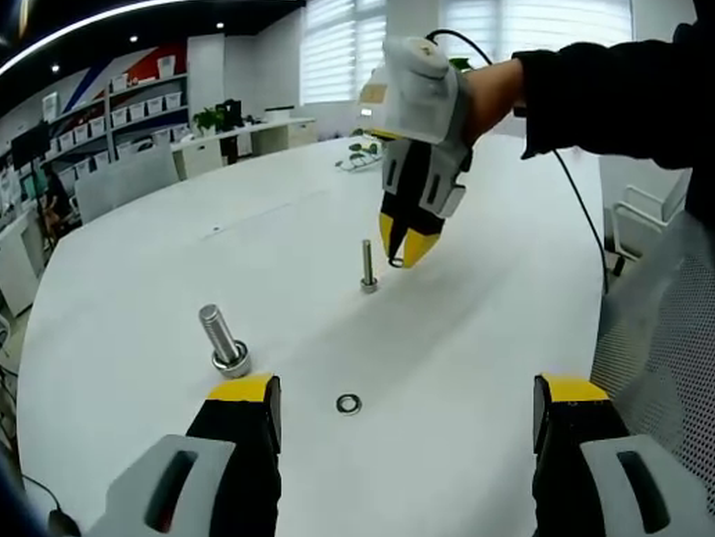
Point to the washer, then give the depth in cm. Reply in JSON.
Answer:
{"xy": [348, 404], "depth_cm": 20.7}

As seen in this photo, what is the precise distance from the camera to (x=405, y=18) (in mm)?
2131

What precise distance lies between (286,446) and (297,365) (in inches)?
3.03

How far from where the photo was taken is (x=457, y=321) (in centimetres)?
27.2

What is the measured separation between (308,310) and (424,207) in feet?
0.52

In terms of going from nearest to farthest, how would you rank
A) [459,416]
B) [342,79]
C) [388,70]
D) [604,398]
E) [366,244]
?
[604,398]
[388,70]
[459,416]
[366,244]
[342,79]

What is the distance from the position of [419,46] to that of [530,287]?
286mm

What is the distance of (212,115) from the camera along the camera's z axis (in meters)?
2.72

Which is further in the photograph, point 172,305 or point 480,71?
point 172,305

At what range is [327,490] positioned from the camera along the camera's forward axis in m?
0.15

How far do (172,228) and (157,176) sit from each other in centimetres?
58.6

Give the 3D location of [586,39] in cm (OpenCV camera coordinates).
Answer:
(161.6, -169.9, 113.9)

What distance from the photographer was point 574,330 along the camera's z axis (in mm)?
235

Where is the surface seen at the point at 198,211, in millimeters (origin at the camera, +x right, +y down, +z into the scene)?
(-371, -123, 598)

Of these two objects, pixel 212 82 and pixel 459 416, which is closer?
pixel 459 416

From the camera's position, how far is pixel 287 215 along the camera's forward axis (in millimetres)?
527

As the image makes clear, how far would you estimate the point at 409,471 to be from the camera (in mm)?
157

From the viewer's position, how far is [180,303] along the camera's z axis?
320mm
